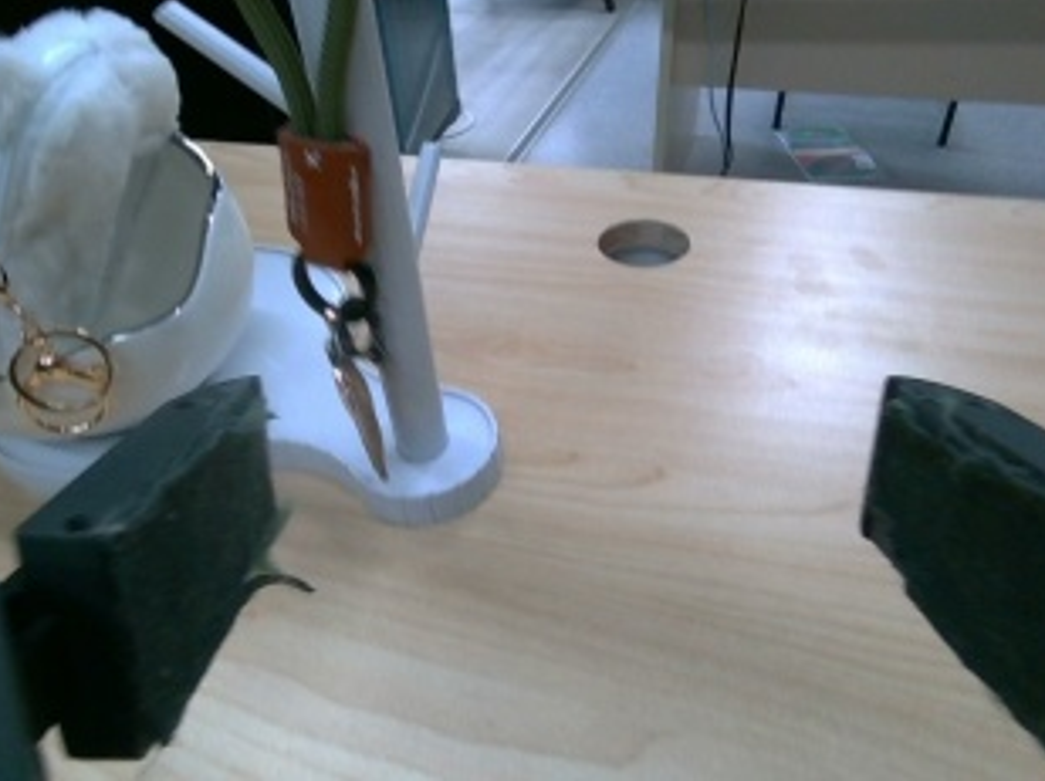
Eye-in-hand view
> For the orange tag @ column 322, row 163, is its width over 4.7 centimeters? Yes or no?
No
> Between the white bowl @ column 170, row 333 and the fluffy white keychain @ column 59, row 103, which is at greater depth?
white bowl
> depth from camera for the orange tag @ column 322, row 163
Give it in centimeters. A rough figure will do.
18
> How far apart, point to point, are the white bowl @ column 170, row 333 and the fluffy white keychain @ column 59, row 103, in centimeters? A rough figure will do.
8
